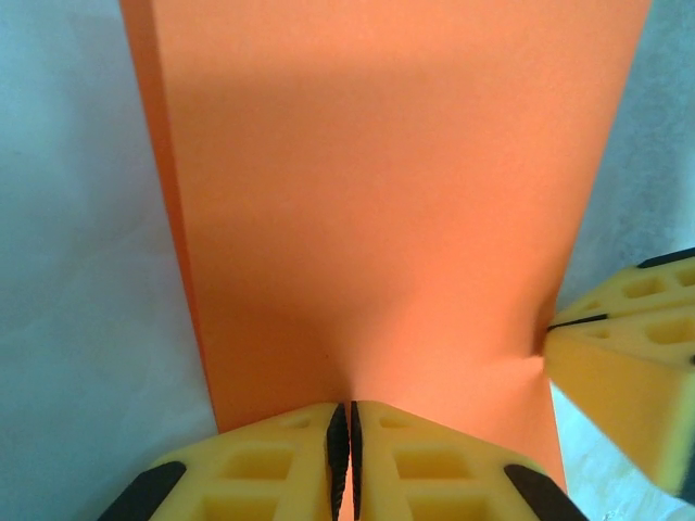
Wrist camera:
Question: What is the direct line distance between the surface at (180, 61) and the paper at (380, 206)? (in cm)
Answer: 4.4

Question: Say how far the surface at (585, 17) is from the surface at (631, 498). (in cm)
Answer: 21.6

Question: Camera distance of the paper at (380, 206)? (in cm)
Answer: 8.7

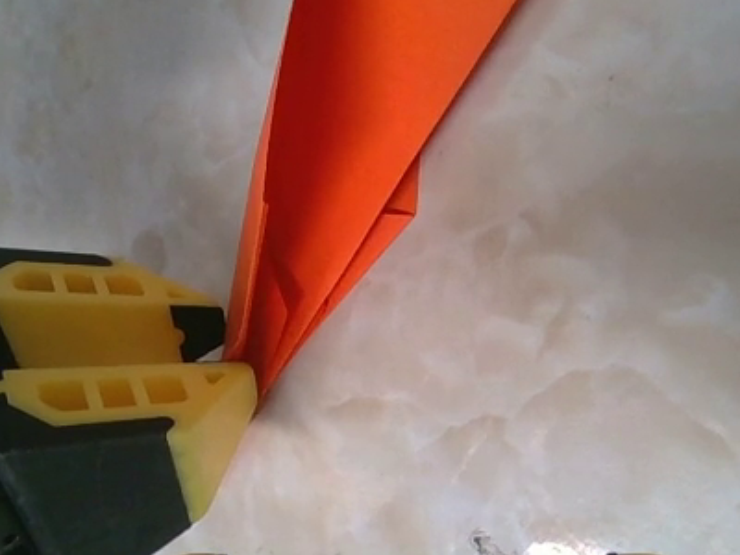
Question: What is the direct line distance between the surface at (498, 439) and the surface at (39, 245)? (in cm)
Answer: 25.1

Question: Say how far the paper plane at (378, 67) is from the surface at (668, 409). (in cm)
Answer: 9.5

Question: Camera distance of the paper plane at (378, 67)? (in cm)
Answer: 16.5

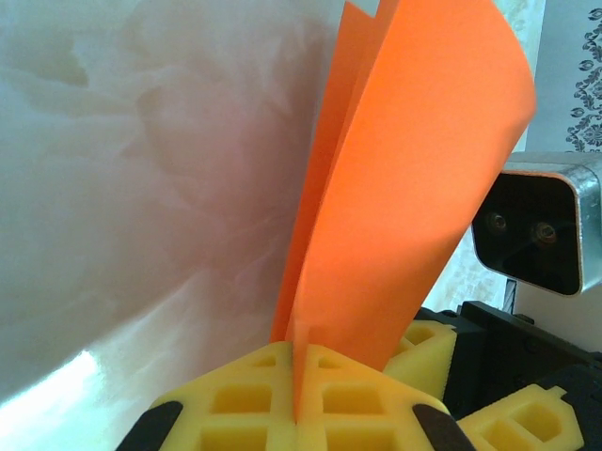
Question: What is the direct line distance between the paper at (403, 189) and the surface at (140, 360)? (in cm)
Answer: 8.8

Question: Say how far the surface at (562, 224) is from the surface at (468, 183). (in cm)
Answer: 3.2

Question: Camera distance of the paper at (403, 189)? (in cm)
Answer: 10.0

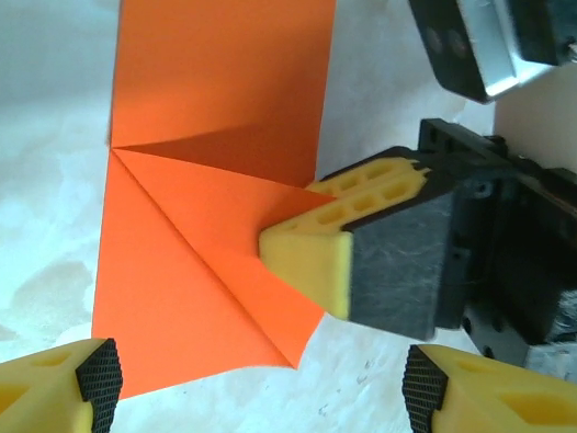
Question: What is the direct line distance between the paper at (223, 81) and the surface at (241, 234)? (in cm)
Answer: 6.1

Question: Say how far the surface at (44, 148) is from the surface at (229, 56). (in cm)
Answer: 8.0

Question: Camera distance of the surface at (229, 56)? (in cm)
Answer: 17.0

